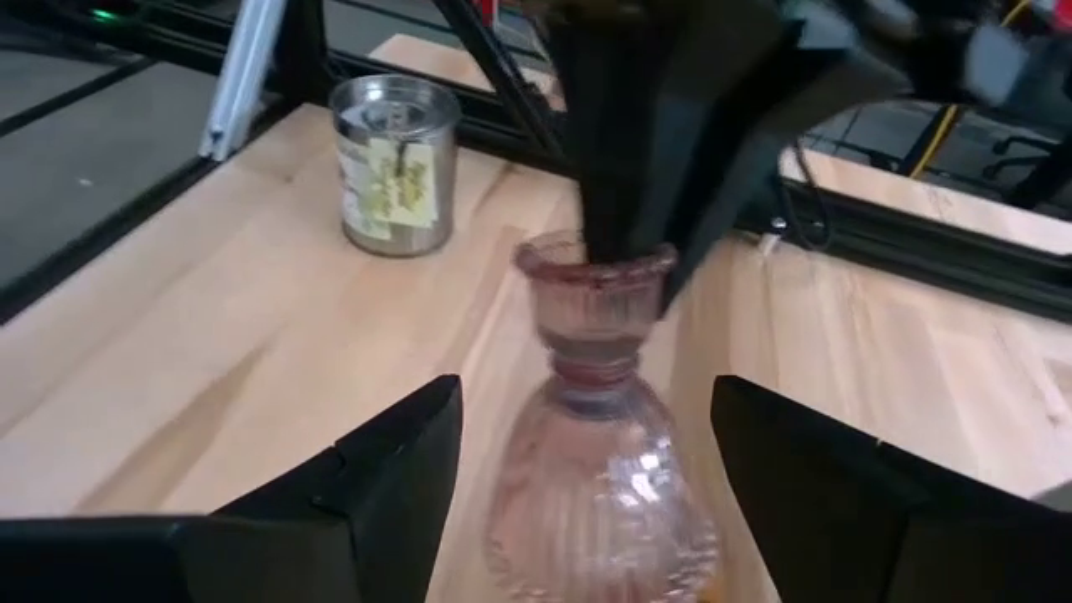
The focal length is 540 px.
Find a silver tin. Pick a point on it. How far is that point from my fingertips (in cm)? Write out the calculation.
Where the fingertips would meet: at (599, 395), depth ≈ 10.9 cm
Silver tin: at (396, 111), depth ≈ 31.5 cm
Ahead = object depth - fingertip depth = 31.5 - 10.9 = 20.6 cm
Right of the fingertips ≈ -9.9 cm
Down from the fingertips ≈ -13.0 cm
Straight-line distance = √(ahead² + right² + down²) = √(20.6² + (-9.9)² + (-13.0)²) = 26.3 cm
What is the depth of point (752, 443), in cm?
9.0
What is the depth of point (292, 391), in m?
0.278
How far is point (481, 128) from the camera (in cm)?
46.1
